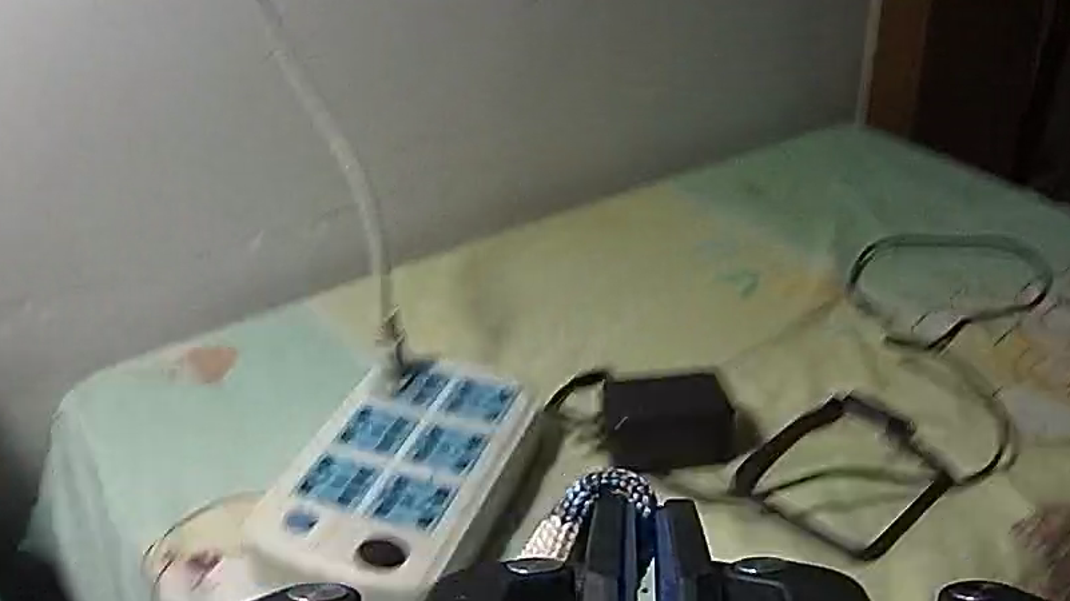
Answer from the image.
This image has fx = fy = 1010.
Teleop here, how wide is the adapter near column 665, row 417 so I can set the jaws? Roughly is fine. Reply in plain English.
Best guess: 7 cm.
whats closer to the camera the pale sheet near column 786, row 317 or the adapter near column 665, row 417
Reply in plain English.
The adapter is nearer.
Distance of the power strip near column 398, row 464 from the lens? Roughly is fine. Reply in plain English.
The depth is 46 cm.
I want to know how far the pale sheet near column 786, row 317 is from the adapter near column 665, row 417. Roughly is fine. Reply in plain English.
Just about 18 cm.
